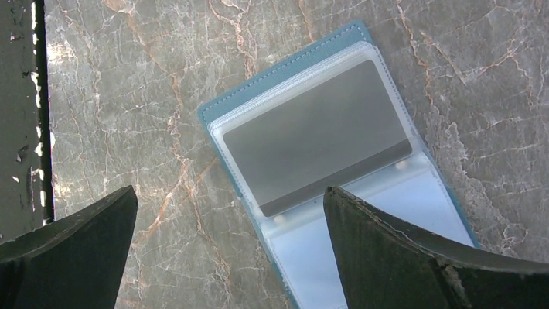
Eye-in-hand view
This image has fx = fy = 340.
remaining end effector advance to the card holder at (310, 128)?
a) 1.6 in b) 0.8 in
a
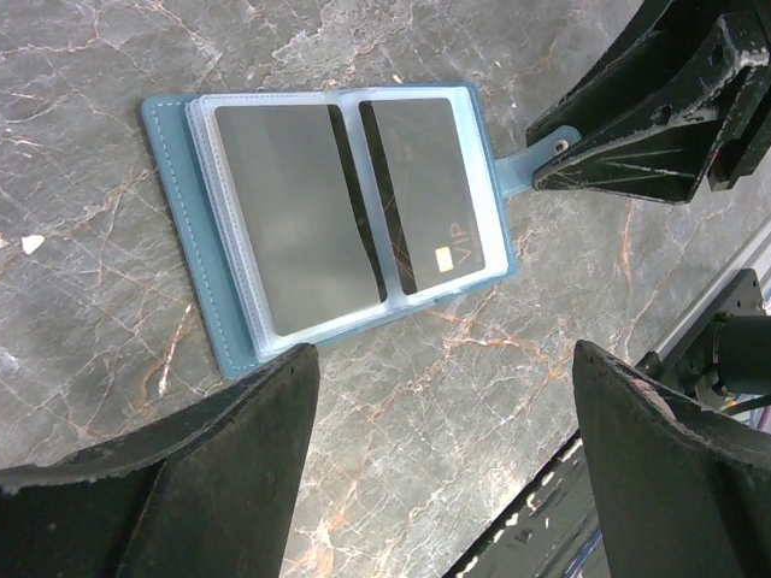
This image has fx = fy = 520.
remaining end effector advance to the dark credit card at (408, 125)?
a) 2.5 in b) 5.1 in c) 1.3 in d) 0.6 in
b
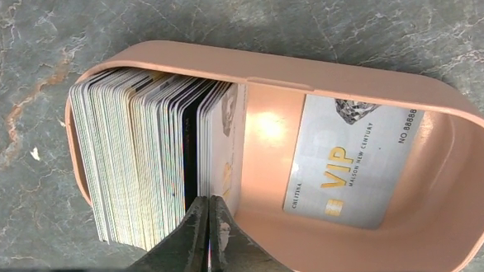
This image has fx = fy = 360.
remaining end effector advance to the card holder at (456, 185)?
0.6 in
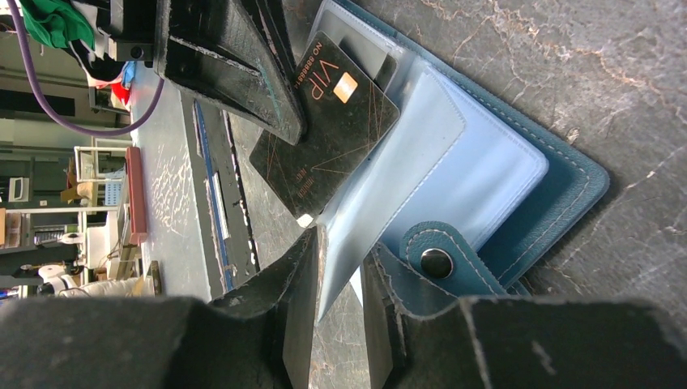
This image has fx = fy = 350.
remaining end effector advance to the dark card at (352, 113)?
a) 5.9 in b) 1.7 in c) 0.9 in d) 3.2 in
b
